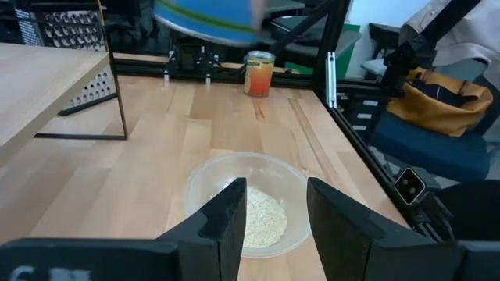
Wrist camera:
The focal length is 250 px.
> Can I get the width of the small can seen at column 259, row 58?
62 mm
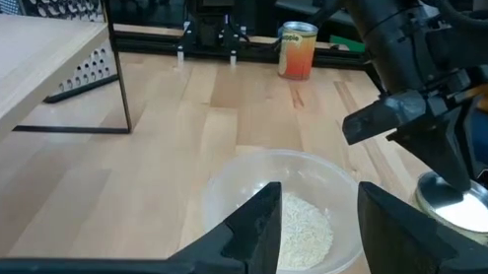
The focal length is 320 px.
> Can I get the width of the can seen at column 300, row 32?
64 mm
